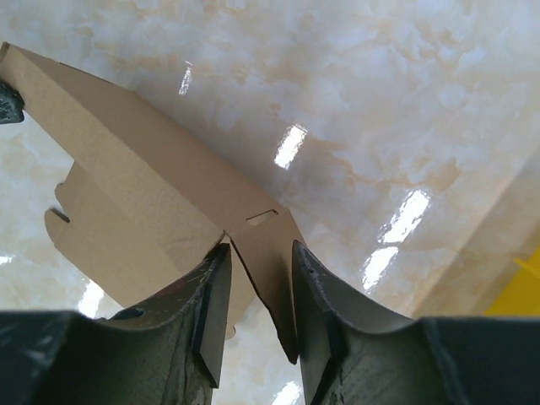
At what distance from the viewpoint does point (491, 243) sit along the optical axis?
0.634 ft

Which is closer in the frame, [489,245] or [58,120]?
[58,120]

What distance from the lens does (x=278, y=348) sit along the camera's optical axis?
9.15 inches

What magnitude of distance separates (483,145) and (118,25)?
23.4cm

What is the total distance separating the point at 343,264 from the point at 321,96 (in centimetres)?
10.5

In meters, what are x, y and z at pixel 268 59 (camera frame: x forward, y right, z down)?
(0.197, -0.001, -0.087)

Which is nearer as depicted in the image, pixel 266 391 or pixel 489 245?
pixel 489 245

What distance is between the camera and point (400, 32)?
18.1cm

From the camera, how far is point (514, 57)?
17.4cm

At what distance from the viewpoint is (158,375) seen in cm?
5.5

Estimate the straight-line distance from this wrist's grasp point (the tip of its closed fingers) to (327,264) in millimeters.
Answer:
80

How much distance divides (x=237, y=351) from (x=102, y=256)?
0.396 ft

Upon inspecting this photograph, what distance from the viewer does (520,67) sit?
0.174 m

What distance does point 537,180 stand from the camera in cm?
18.2

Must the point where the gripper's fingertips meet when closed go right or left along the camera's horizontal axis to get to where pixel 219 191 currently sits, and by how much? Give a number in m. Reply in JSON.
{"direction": "left", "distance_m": 0.020}

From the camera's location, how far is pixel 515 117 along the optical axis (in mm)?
179

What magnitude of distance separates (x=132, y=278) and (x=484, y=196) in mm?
235

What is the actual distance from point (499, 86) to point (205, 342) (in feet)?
0.641

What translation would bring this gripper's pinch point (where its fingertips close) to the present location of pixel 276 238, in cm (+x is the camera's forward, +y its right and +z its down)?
(0.8, 0.7, -0.5)

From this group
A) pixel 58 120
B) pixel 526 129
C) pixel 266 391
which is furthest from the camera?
pixel 266 391

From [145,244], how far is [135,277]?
0.030m

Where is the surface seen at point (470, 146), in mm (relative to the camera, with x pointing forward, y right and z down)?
(186, 114, -33)

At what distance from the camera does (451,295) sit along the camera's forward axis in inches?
8.00

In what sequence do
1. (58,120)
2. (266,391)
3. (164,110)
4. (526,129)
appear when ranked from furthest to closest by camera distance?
(266,391) > (164,110) > (526,129) > (58,120)

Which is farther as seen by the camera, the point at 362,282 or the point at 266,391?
the point at 266,391

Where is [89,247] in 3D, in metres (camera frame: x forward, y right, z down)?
(0.241, -0.133, 0.031)

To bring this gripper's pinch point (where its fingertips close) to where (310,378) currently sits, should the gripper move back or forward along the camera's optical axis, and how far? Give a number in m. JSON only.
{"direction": "back", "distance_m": 0.048}
